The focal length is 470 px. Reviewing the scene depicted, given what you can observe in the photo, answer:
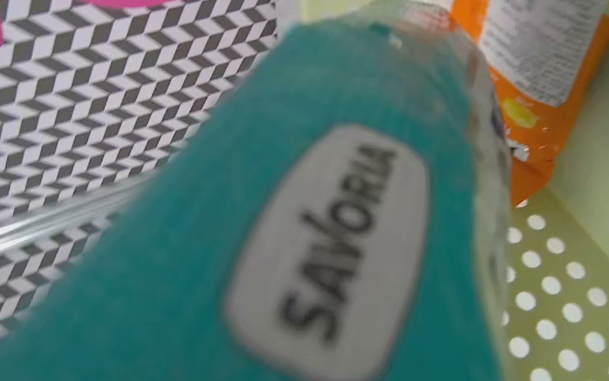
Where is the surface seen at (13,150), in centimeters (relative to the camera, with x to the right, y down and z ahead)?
(-37.5, -4.7, 67.1)

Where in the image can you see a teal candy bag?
(318,344)

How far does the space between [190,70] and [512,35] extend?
0.549 m

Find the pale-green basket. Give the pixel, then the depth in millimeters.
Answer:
(593,344), 190 millimeters

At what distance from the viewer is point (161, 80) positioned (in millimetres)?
674

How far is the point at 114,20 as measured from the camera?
22.74 inches

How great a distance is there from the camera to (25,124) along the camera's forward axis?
64.9cm

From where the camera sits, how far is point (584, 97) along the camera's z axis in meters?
0.195

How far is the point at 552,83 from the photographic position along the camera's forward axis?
188 mm

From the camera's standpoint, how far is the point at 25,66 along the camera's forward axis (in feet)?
1.917

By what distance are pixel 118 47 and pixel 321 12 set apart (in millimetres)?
410

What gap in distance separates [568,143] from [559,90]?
1.41 inches

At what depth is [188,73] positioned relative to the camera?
68.3 centimetres

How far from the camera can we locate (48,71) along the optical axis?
0.601 metres

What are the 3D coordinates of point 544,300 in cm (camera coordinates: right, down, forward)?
(11.0, 4.7, 20.1)
